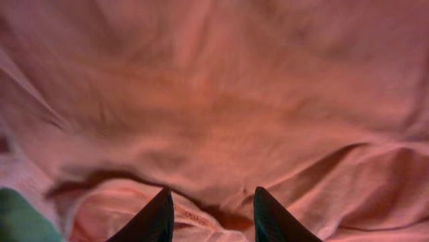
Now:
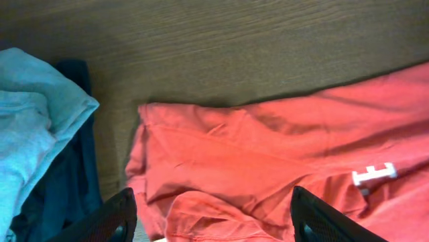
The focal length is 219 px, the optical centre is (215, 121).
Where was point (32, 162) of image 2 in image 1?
out of view
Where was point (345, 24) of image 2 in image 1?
out of view
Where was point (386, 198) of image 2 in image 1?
out of view
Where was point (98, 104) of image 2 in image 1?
out of view
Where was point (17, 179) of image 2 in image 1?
out of view
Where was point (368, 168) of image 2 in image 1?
out of view
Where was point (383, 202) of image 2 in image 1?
out of view
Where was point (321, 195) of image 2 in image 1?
[383, 179]
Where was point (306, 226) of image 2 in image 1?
on the gripper
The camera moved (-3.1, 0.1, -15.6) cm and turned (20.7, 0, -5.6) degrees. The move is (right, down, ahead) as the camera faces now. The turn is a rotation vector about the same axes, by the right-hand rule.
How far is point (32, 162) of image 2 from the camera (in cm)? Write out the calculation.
In image 1: out of view, so can't triangulate
Depth by eye: about 19.9 cm
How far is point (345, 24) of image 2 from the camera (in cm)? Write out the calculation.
In image 1: out of view, so can't triangulate
Depth by eye: about 27.5 cm
